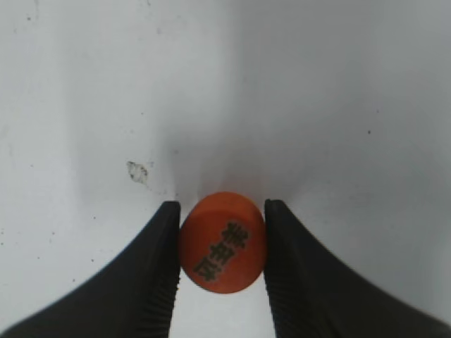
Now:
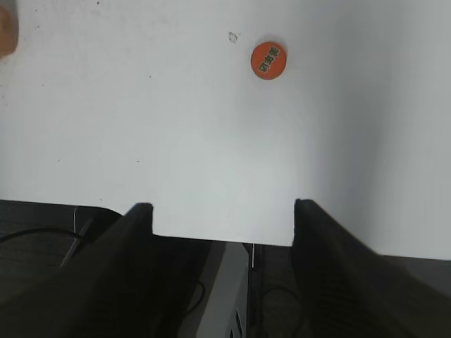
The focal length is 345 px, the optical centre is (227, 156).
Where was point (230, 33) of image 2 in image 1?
[130, 164]
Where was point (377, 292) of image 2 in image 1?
on the gripper
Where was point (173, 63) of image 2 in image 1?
[18, 231]
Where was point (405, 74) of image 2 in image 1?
out of view
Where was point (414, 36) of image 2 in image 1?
out of view
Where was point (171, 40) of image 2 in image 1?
[6, 186]
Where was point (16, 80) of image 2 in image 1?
out of view
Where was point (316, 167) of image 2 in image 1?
out of view
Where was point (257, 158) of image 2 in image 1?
out of view
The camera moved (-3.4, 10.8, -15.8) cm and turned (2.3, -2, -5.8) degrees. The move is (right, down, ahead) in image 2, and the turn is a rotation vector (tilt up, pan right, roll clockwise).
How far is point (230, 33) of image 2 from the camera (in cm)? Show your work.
In image 1: (130, 164)
Lens distortion: small
With the camera's turn undone = (130, 164) rotated by (-2.3, 2, 5.8) degrees = (142, 169)
Disparity in y = 169 - 33 = 136 px
Pixels from centre = 169 - 156 = 13 px
Depth = (focal length × move down - pixels from centre × move ahead) / disparity = (345 × 10.8 - 13 × (-15.8)) / 136 = (3726 - (-205.4)) / 136 = 3931.4 / 136 = 28.9 cm
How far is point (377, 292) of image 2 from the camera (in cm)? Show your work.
In image 1: it moves with the camera, so can't triangulate
Estimated depth ≈ 6.9 cm
